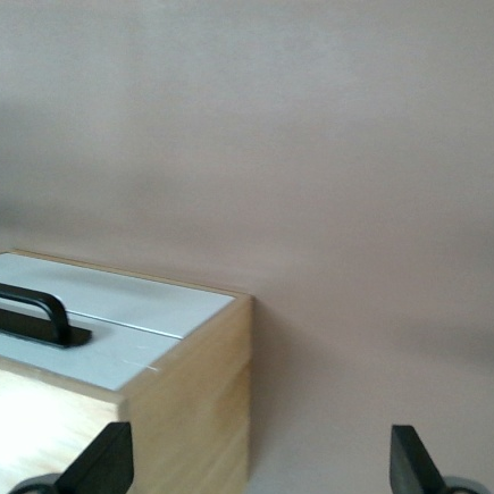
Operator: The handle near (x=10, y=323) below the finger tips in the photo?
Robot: no
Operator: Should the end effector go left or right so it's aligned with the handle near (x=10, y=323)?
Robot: left
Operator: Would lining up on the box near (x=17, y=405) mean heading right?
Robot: no
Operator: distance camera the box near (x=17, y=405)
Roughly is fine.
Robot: 30 centimeters
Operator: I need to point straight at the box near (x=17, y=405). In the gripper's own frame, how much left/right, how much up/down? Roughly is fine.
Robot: left: 18 centimeters, down: 5 centimeters
